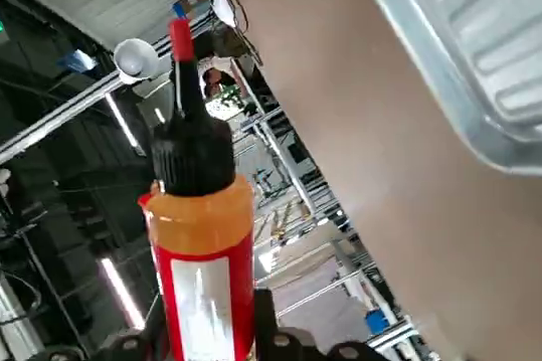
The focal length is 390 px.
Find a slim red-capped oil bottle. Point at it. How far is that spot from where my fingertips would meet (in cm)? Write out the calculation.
Where the fingertips would meet: at (218, 304), depth ≈ 15.6 cm
Slim red-capped oil bottle: at (199, 213), depth ≈ 10.3 cm
Ahead = object depth − fingertip depth = 10.3 − 15.6 = -5.3 cm
Right of the fingertips ≈ -0.2 cm
Down from the fingertips ≈ -4.2 cm
Total distance = √(ahead² + right² + down²) = √((-5.3)² + (-0.2)² + (-4.2)²) = 6.8 cm
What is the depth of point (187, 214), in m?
0.103
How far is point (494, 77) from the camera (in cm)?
16.6
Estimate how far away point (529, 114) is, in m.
0.157
